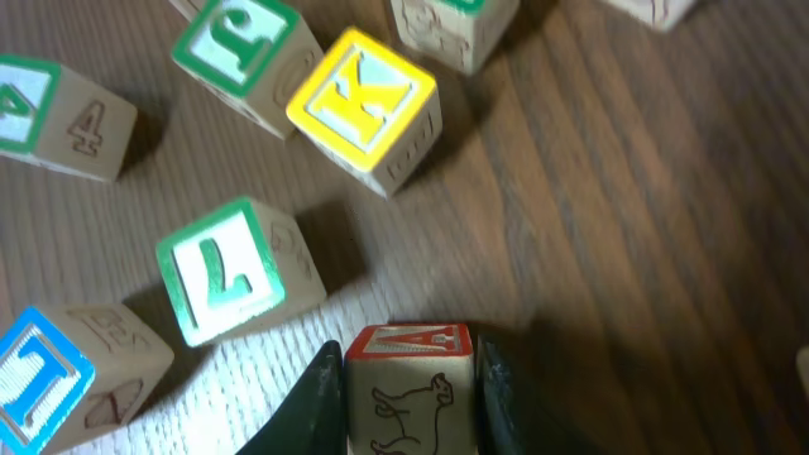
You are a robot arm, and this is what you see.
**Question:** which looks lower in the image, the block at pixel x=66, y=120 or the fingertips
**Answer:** the fingertips

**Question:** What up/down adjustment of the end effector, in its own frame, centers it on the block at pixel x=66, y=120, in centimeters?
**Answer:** 5 cm up

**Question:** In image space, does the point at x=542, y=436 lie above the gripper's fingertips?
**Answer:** no

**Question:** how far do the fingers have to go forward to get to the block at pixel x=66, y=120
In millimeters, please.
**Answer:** 57 mm

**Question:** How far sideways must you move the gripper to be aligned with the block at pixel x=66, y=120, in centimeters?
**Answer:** 11 cm left

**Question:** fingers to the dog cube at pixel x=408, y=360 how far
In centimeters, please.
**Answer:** 1 cm

